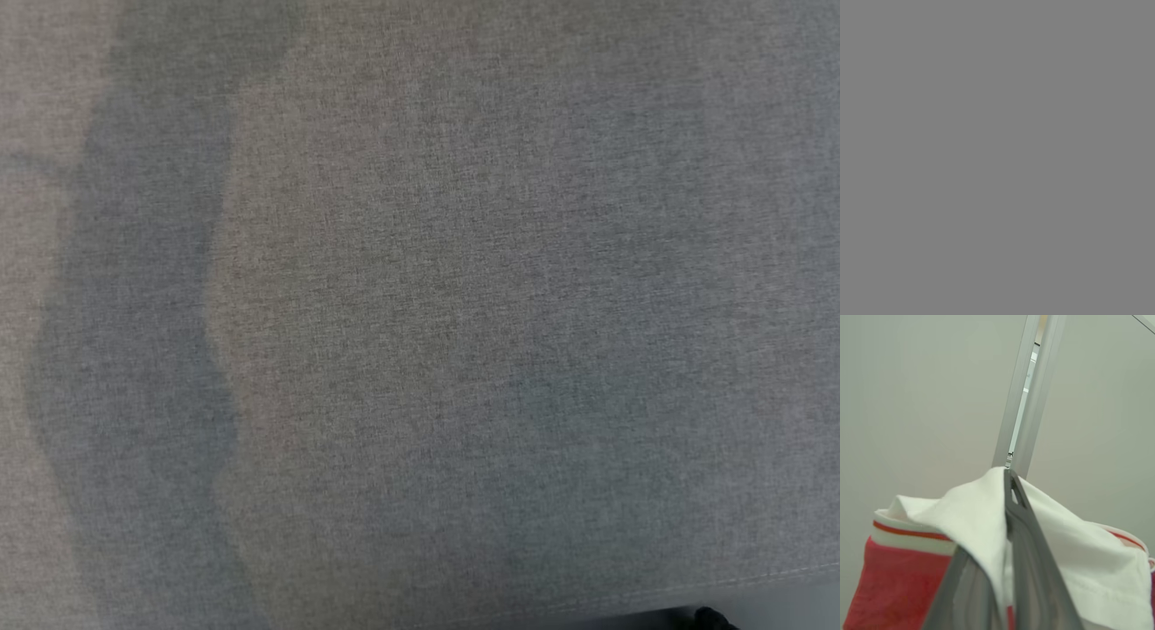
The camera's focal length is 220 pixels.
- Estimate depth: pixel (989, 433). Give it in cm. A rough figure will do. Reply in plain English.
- It's about 41 cm away.
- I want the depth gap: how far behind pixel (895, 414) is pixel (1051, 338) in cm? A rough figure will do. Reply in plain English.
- Depth difference is 11 cm.
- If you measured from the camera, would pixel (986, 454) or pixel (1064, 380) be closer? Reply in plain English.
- Closer: pixel (986, 454)
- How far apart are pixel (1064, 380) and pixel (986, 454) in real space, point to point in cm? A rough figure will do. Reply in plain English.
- Around 25 cm, point to point.
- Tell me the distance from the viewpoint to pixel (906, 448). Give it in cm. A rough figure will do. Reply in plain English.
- About 35 cm from the camera.
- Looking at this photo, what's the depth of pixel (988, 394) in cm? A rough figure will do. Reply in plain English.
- It's about 40 cm away.
